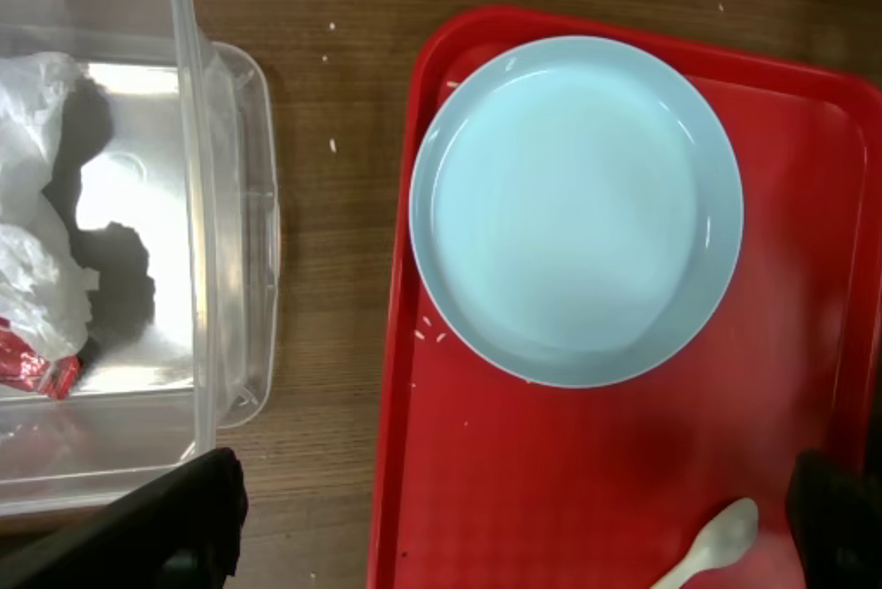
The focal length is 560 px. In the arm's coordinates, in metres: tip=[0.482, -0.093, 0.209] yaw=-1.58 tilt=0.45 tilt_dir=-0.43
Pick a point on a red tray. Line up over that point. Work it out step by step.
Red tray: pixel (428, 327)
Where the gripper would land: (441, 323)
Offset right in the image ≈ -0.007 m
Offset up in the image ≈ -0.002 m
Image right, in the arm's axes = (cos(yaw), sin(yaw)) = (cos(-1.58), sin(-1.58)) = (-0.009, -1.000)
Image up, in the arm's axes = (-sin(yaw), cos(yaw)) = (1.000, -0.009)
Move = offset right × image right + offset up × image up = -0.007 × (-0.009, -1.000) + (-0.002) × (1.000, -0.009) = (-0.002, 0.007) m
New position = tip + move = (0.482, -0.093) + (-0.002, 0.007) = (0.480, -0.086) m
Length of the move = √((-0.002)² + 0.007²) = 0.007 m
Lined up before moving (within 0.02 m)? 0.007 < 0.02, so yes
